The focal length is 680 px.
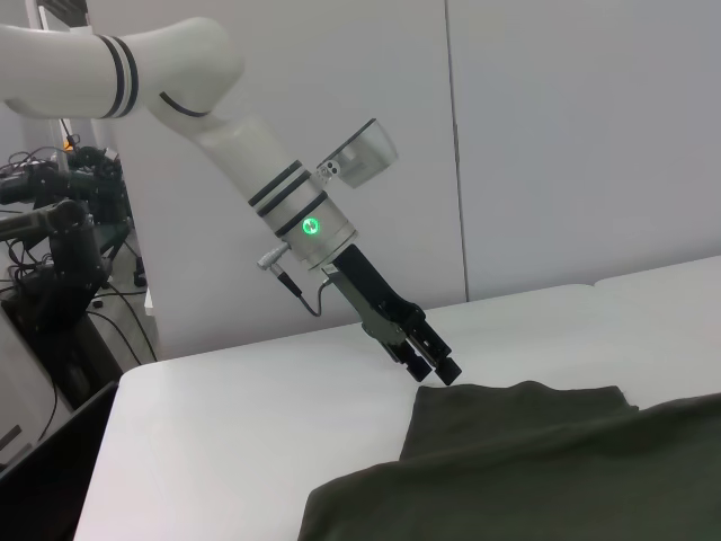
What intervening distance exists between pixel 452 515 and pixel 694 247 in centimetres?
66.0

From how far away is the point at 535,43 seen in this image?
82.4cm

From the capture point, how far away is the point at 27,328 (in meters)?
1.683

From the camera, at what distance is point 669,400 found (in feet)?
1.916

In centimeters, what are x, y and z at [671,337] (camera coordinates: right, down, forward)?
(31.2, 6.6, 70.5)

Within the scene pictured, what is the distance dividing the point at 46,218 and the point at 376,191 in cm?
90.8

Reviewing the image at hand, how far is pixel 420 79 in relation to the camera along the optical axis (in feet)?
2.656

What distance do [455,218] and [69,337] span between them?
1.244 m

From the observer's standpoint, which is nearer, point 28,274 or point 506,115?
point 506,115

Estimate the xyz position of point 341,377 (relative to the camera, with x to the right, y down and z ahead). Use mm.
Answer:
(-26, 108, 710)

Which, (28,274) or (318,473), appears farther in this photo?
(28,274)

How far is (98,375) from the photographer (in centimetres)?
179.1

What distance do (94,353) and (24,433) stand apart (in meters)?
0.248

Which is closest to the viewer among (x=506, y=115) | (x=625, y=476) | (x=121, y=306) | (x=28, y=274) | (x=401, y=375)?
(x=625, y=476)

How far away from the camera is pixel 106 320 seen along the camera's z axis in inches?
75.15

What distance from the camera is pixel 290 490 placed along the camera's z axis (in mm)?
523

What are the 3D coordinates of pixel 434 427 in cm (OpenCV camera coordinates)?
(5.7, 13.2, 58.4)

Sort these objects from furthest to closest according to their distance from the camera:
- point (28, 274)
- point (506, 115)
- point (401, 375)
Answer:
point (28, 274), point (506, 115), point (401, 375)

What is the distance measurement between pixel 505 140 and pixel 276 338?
376 mm

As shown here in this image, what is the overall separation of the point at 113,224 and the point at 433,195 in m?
1.188

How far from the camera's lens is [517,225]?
0.891 meters

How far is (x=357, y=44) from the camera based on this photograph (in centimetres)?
78.4

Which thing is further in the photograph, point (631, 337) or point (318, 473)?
point (631, 337)
